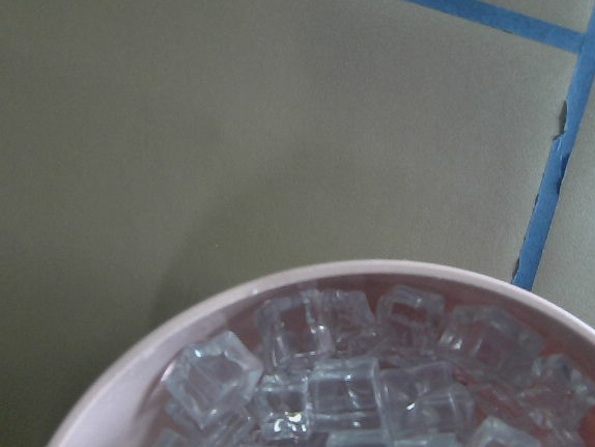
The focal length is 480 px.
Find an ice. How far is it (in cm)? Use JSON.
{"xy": [344, 389], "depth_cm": 16.9}
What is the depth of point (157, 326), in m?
0.226
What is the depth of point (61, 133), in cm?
22.3
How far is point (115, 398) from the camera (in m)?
0.141
